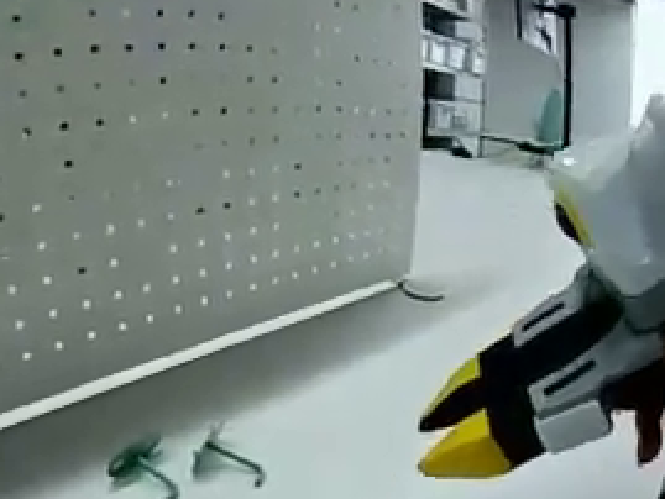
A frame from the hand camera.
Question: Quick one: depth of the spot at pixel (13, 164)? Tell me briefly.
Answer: Relative to the camera, the spot at pixel (13, 164) sits at a depth of 28.5 cm.

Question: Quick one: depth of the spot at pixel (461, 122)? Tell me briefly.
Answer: Relative to the camera, the spot at pixel (461, 122) sits at a depth of 432.1 cm.

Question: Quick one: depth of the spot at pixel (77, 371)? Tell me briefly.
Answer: Relative to the camera, the spot at pixel (77, 371) sits at a depth of 34.9 cm.

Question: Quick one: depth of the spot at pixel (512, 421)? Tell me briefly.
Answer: Relative to the camera, the spot at pixel (512, 421) sits at a depth of 21.8 cm.

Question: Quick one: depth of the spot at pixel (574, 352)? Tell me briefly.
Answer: Relative to the camera, the spot at pixel (574, 352) sits at a depth of 22.7 cm.

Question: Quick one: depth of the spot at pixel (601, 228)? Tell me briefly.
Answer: Relative to the camera, the spot at pixel (601, 228) sits at a depth of 18.5 cm.

